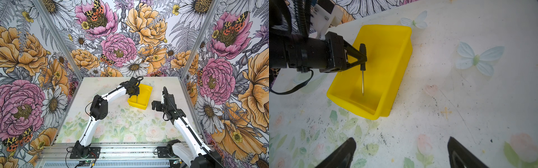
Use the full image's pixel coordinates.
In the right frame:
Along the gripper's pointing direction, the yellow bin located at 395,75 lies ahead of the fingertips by 6 in.
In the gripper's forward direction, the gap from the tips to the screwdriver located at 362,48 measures 9 in.
